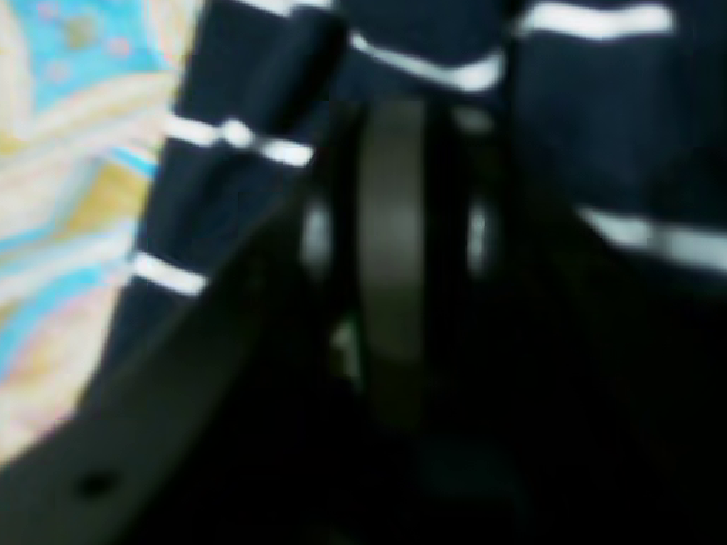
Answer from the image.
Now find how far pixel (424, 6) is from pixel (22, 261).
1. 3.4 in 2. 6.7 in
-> 1. 3.4 in
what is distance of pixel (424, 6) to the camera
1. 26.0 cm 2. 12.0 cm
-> 2. 12.0 cm
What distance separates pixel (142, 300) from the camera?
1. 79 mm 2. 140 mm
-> 2. 140 mm
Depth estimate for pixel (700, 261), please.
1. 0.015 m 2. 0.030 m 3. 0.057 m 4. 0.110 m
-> 4. 0.110 m
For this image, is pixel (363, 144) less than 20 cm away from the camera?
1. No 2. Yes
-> 2. Yes
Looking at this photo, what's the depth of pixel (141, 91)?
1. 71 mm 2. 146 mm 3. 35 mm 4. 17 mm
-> 2. 146 mm
